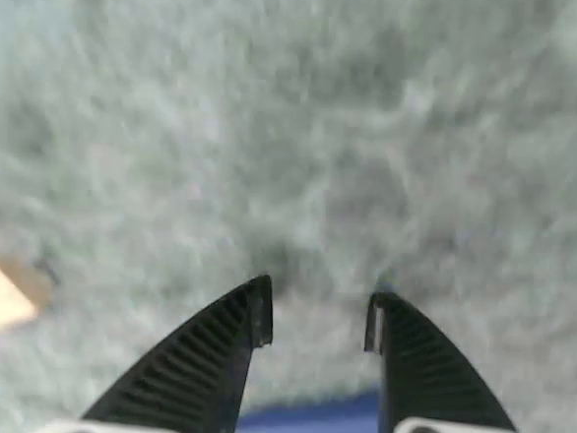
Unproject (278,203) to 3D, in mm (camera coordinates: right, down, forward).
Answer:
(-2, -3, 107)

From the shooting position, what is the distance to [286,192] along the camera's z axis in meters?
0.10

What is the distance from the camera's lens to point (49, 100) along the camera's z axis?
0.319 feet

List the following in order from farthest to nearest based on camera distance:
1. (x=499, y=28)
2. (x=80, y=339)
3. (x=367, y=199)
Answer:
(x=80, y=339), (x=367, y=199), (x=499, y=28)

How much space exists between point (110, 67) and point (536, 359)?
0.13m

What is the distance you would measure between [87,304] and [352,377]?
0.08m

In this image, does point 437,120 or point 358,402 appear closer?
point 437,120

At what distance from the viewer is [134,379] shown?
0.09 m

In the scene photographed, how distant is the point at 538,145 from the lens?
96 millimetres

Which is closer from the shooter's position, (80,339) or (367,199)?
(367,199)

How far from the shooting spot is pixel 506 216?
4.14 inches

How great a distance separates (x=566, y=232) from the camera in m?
0.11

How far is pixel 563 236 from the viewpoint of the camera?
0.350ft

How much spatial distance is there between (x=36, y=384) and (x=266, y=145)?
114mm

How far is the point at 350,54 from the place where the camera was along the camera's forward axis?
0.09 meters

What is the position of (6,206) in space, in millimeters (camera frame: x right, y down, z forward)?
(-70, -3, 112)

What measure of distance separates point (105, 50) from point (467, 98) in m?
0.07

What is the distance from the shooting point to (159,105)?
9.6 centimetres

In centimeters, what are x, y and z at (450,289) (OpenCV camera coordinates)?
(4.2, 1.9, 11.7)

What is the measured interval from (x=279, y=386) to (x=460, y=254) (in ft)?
0.23

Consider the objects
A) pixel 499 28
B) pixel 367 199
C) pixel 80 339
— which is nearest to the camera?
pixel 499 28

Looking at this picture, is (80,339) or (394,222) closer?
(394,222)

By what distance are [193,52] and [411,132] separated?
0.158 feet
